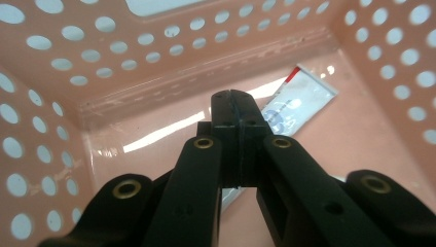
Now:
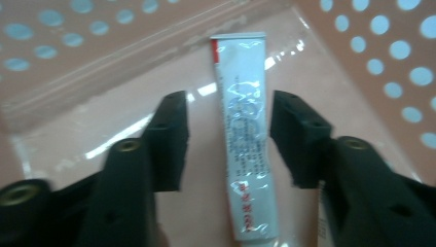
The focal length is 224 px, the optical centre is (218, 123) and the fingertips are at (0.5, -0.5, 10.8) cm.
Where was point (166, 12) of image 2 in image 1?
[231, 43]
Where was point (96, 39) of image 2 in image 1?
[169, 58]
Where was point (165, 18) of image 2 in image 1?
[228, 47]
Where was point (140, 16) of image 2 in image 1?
[210, 44]
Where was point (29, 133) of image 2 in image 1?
[97, 132]
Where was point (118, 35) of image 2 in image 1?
[187, 57]
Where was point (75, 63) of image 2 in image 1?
[146, 76]
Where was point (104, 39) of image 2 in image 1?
[175, 59]
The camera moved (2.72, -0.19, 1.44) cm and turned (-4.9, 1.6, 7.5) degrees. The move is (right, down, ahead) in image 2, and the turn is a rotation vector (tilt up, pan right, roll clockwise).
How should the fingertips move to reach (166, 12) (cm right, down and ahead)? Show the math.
In image 1: (231, 43)
Lens distortion: small
Without the rotation = (231, 43) rotated by (4.9, -1.6, -7.5) degrees = (213, 20)
Disparity in x = 213 - 166 = 47 px
Pixels from centre = 213 - 218 = -5 px
Depth = (focal length × move right - pixels from centre × move ahead) / disparity = (224 × 2.72 - (-5) × 1.44) / 47 = (609.28 - (-7.2)) / 47 = 616.48 / 47 = 13.1 cm
Right of the camera = (x - centre x) × depth / focal length = (166 - 218) × 13.1 / 224 = -3.0 cm
Down from the camera = (y - centre y) × depth / focal length = (12 - 123) × 13.1 / 224 = -6.5 cm
Offset = (right, down, depth) - fingertips = (-3.0, -6.5, 13.1) - (0.5, -0.5, 10.8) = (-3.5, -6.0, 2.3) cm
Would the fingertips close on that exact spot? no
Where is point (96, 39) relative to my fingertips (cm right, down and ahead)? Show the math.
In image 1: (169, 58)
Lens distortion: small
Without the rotation = (169, 58) rotated by (4.9, -1.6, -7.5) degrees = (151, 44)
Disparity in x = 151 - 96 = 55 px
Pixels from centre = 151 - 218 = -67 px
Depth = (focal length × move right - pixels from centre × move ahead) / disparity = (224 × 2.72 - (-67) × 1.44) / 55 = (609.28 - (-96.48)) / 55 = 705.76 / 55 = 12.8 cm
Right of the camera ≈ -7.1 cm
Down from the camera ≈ -4.9 cm
Offset = (right, down, depth) - fingertips = (-7.1, -4.9, 12.8) - (0.5, -0.5, 10.8) = (-7.6, -4.4, 2.0) cm
Would the fingertips close on that exact spot? no
